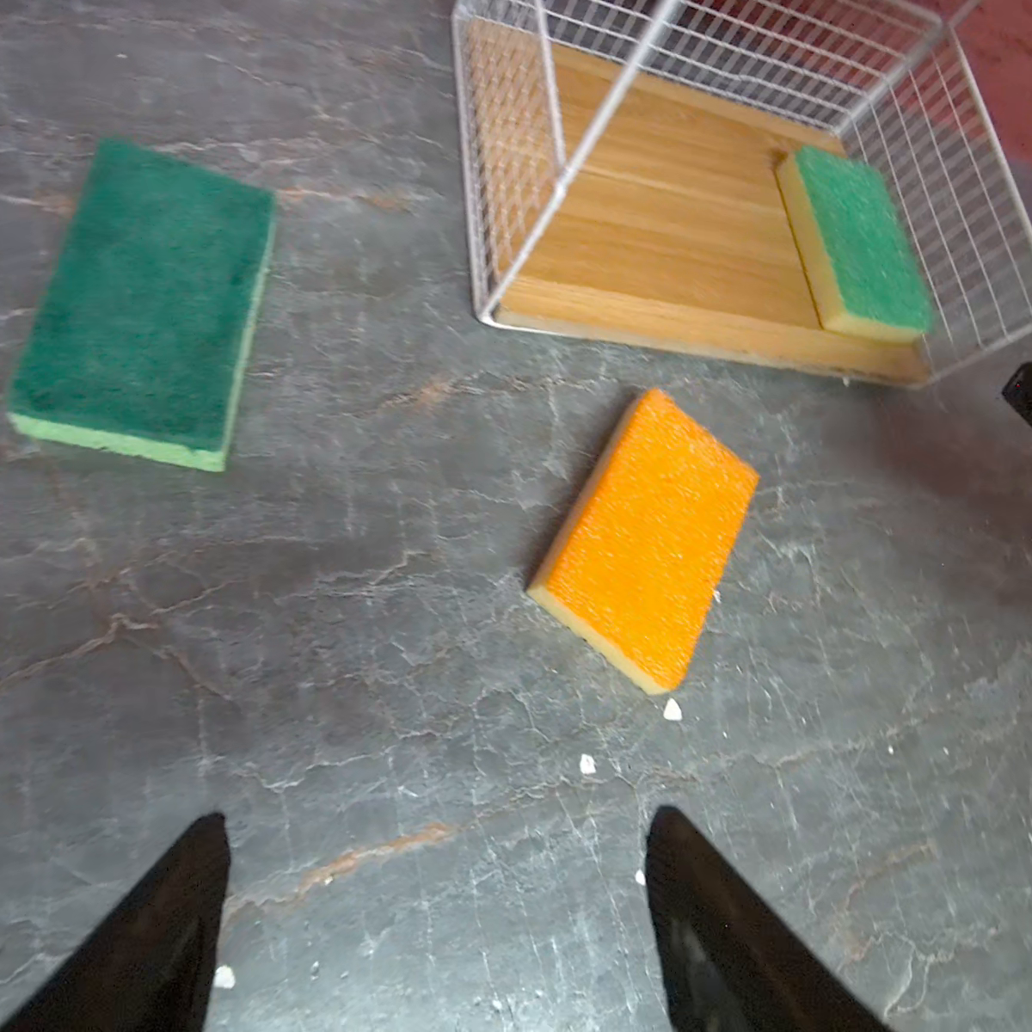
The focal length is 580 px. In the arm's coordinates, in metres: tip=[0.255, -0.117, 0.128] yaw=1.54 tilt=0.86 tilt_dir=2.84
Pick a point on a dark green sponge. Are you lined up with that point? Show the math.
Dark green sponge: at (146, 304)
Going straight down, the gripper lands at: (327, 793)
Error right in the image ≈ -0.078 m
Error up in the image ≈ 0.158 m
Image right, in the arm's axes = (cos(yaw), sin(yaw)) = (cos(1.54), sin(1.54)) = (0.031, 1.000)
Image up, in the arm's axes = (-sin(yaw), cos(yaw)) = (-1.000, 0.031)
Move = error right × image right + error up × image up = -0.078 × (0.031, 1.000) + 0.158 × (-1.000, 0.031) = (-0.160, -0.073) m
Goal = tip + move = (0.255, -0.117) + (-0.160, -0.073) = (0.095, -0.190) m
Distance to move = √((-0.160)² + (-0.073)²) = 0.176 m
Lined up (within 0.02 m)? 0.176 ≥ 0.02, so no
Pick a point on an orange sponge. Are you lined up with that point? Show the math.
Orange sponge: at (645, 536)
Going straight down, the gripper lands at: (327, 793)
Error right in the image ≈ 0.128 m
Error up in the image ≈ 0.093 m
Image right, in the arm's axes = (cos(yaw), sin(yaw)) = (cos(1.54), sin(1.54)) = (0.031, 1.000)
Image up, in the arm's axes = (-sin(yaw), cos(yaw)) = (-1.000, 0.031)
Move = error right × image right + error up × image up = 0.128 × (0.031, 1.000) + 0.093 × (-1.000, 0.031) = (-0.089, 0.131) m
Goal = tip + move = (0.255, -0.117) + (-0.089, 0.131) = (0.166, 0.014) m
Distance to move = √((-0.089)² + 0.131²) = 0.158 m
Lined up (within 0.02 m)? 0.158 ≥ 0.02, so no
